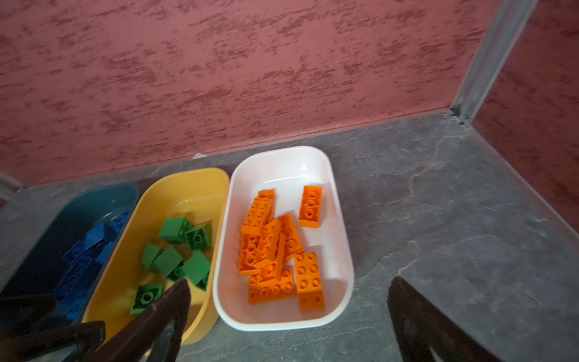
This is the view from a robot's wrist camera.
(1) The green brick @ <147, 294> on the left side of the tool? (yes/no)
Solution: yes
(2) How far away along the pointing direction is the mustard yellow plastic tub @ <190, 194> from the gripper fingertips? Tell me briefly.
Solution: Roughly 0.284 m ahead of the tips.
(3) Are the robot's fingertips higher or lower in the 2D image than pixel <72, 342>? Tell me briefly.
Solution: The robot's fingertips are higher in the 2D image.
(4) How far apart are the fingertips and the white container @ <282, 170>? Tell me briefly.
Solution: Roughly 0.294 m.
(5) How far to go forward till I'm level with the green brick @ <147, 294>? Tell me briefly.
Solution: Estimated 0.131 m.
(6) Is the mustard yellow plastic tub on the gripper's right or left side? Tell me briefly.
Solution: Left, as far as I can tell.
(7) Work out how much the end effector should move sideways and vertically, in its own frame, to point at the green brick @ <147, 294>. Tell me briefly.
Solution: You'd move 0.199 m left and 0.190 m down.
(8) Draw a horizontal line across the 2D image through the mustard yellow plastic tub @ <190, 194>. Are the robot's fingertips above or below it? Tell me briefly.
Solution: The robot's fingertips appear below the mustard yellow plastic tub @ <190, 194> in the 2D image.
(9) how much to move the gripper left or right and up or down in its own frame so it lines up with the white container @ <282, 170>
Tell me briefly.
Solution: Go 0.003 m left and 0.076 m down.
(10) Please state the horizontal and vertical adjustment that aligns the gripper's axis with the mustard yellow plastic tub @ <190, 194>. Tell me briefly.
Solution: Move 0.185 m left and 0.124 m down.
